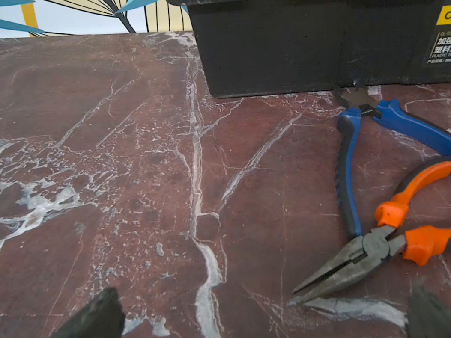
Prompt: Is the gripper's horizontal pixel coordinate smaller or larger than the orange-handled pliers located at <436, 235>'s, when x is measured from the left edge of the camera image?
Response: smaller

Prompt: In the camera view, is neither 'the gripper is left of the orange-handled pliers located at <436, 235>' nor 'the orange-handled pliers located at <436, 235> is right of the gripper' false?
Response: yes

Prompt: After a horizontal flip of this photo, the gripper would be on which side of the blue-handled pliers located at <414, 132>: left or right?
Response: right

